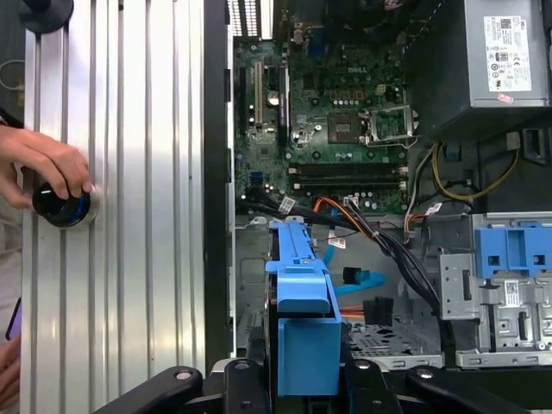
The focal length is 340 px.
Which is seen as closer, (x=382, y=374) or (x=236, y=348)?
(x=382, y=374)

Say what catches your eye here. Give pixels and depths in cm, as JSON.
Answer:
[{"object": "disk", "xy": [302, 310], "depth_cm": 11.0}]

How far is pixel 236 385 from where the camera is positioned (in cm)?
10.0

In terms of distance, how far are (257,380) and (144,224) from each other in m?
0.414

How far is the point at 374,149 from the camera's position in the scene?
468 millimetres

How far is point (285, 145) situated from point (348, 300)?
0.742ft

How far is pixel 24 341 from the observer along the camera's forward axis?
46.2 centimetres

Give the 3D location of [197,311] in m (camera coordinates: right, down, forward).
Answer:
(-0.106, 0.139, 0.469)

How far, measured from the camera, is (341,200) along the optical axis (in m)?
0.448

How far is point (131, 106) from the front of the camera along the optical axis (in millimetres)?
488

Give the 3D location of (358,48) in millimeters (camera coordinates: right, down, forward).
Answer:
(118, -227, 475)

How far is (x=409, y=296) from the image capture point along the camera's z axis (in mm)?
414

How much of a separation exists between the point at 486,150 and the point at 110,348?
581 mm

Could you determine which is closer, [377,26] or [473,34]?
[473,34]

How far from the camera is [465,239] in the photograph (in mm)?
330

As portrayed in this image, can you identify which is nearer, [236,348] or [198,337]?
[236,348]

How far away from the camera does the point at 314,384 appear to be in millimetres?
113

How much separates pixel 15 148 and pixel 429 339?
1.727 feet
